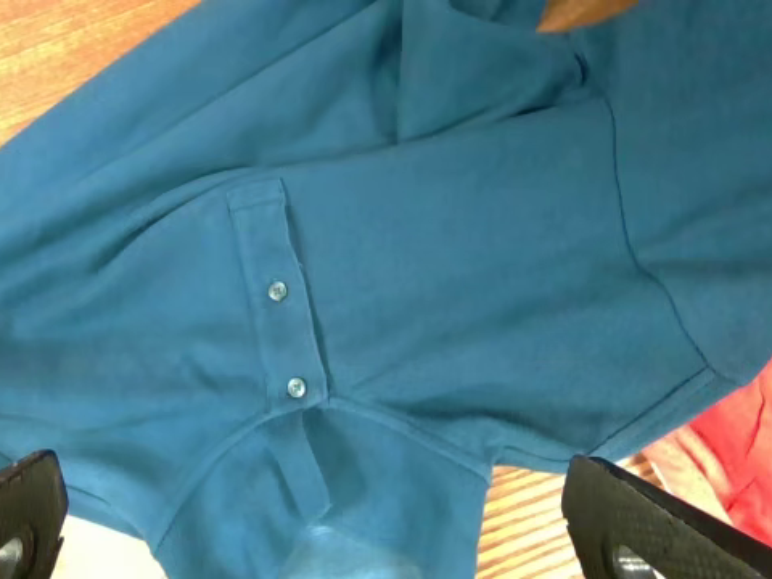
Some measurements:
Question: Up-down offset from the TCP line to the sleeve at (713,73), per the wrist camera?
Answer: 2.4 inches up

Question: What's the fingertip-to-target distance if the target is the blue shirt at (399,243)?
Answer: 9.6 inches

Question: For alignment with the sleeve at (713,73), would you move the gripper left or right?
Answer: Right

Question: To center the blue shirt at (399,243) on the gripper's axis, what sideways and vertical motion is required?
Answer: 1.8 inches right, 1.5 inches down

